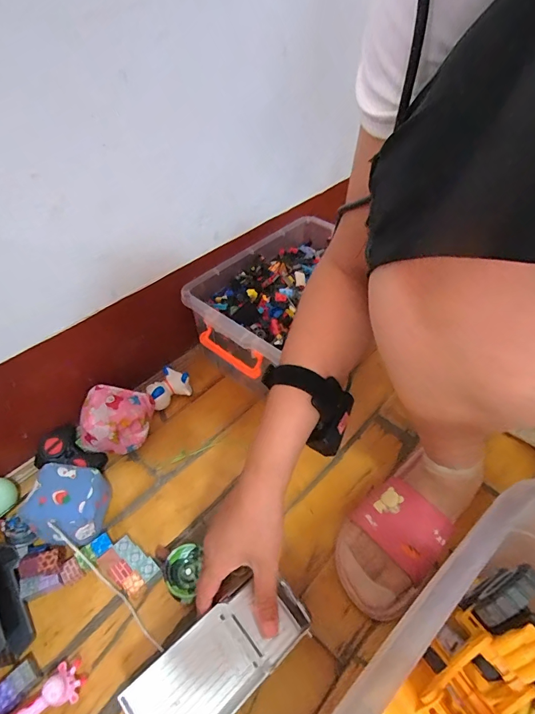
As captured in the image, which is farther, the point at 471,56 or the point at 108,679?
the point at 108,679

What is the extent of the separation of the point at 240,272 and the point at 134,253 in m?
0.194

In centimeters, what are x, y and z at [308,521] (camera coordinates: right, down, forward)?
(5.3, 21.2, 49.9)

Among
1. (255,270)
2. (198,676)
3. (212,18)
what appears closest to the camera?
(198,676)

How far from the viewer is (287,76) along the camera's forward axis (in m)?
0.551

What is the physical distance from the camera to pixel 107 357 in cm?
57.1

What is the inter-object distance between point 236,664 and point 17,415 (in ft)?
1.280

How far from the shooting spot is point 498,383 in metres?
0.187

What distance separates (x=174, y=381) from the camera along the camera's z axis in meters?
0.615

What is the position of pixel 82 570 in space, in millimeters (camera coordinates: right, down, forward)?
(-217, 250, 442)

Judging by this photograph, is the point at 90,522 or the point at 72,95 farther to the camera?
the point at 90,522

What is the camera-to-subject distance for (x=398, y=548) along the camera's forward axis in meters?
0.439

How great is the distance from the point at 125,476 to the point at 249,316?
29.0 cm

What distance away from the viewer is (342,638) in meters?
0.412

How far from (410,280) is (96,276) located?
42.9cm

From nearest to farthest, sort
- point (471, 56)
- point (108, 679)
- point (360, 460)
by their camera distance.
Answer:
point (471, 56), point (108, 679), point (360, 460)

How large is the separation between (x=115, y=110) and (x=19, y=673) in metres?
0.579

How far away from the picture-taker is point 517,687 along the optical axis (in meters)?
0.253

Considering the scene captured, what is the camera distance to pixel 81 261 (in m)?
0.469

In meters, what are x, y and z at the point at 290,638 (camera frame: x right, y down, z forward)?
(0.021, 0.254, 0.345)

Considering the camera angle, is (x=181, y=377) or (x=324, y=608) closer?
(x=324, y=608)

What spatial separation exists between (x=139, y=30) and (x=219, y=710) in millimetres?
628

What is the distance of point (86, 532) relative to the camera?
44.5cm
